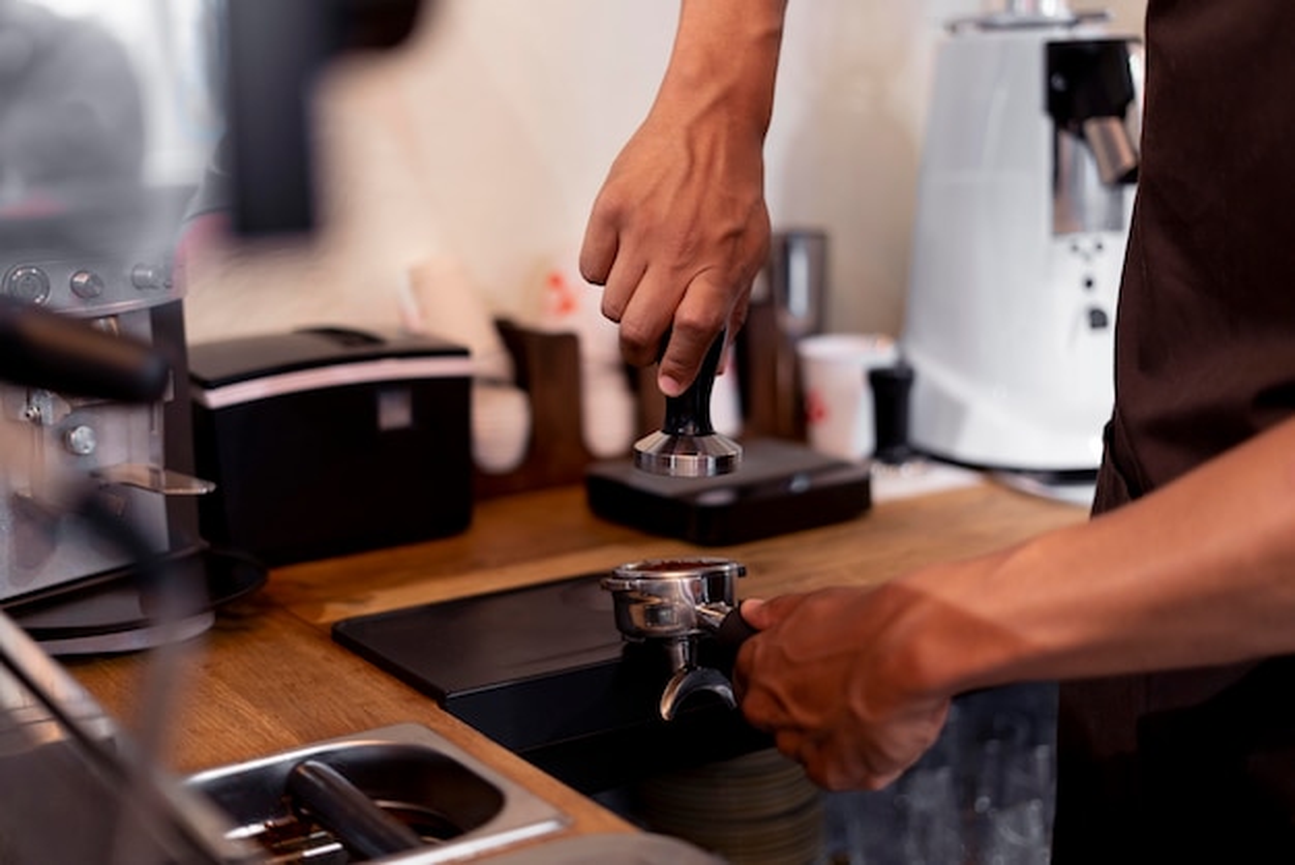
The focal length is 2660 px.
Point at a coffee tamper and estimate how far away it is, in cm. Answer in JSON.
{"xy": [689, 431], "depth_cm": 146.1}
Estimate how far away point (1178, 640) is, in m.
1.166
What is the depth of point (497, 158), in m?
1.992
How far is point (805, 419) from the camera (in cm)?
207.5
